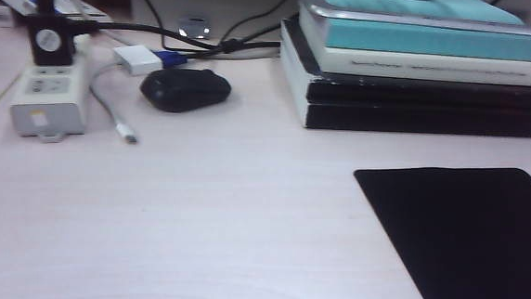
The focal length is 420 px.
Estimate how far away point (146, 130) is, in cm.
40.7
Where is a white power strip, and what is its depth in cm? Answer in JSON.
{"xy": [49, 103], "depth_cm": 35.9}
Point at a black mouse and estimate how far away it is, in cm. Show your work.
Location: (173, 89)
Opposite edges: (141, 90), (230, 90)
Span in pixels = 230 - 141 = 89 px
Real span ≈ 9.4 cm
Distance from the camera = focal length × real span / span in pixels = 420 × 9.4 / 89 = 44.4 cm
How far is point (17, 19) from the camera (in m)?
0.583
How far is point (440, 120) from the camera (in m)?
0.459
